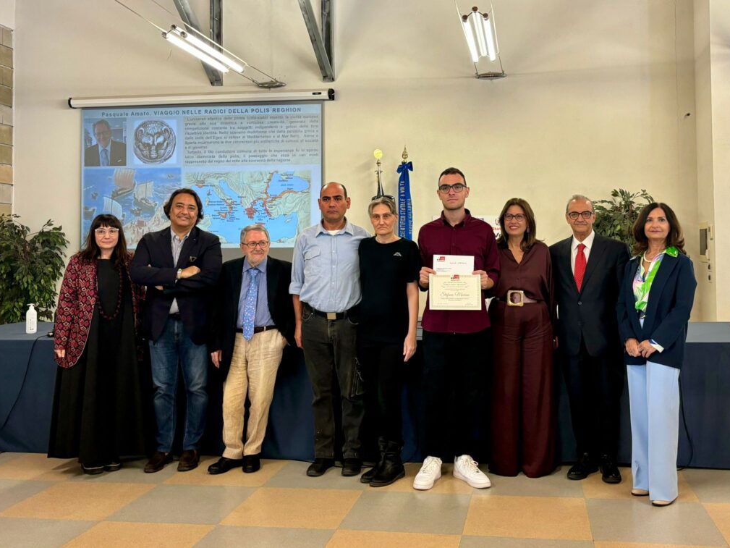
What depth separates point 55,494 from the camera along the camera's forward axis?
11.1 ft

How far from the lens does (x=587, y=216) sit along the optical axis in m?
3.53

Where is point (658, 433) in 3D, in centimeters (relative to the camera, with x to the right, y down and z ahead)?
(135, 74, 311)

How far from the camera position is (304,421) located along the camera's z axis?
12.8 feet

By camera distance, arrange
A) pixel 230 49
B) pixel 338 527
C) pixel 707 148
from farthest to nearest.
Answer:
1. pixel 230 49
2. pixel 707 148
3. pixel 338 527

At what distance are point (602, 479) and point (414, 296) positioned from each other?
134cm

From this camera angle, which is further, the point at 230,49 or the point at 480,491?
the point at 230,49

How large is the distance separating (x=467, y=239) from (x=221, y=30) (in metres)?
5.54

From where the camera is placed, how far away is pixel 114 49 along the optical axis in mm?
8000

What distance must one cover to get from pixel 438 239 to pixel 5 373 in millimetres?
2809

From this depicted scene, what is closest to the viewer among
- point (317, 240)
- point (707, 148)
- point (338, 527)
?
point (338, 527)

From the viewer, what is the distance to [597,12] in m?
7.14

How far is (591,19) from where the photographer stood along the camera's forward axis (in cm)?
717

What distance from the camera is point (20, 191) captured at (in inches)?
323

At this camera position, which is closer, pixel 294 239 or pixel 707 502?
pixel 707 502

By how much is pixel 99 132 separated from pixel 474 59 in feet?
14.7

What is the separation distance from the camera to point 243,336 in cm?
370

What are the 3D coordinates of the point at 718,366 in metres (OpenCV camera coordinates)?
(1.89, 0.49, 3.58)

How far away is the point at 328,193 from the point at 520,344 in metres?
1.29

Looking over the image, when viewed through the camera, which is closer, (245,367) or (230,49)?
(245,367)

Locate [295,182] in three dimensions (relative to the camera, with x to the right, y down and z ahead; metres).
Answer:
(-0.79, -1.05, 7.65)

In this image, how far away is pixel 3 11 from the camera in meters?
8.07

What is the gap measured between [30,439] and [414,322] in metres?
2.56
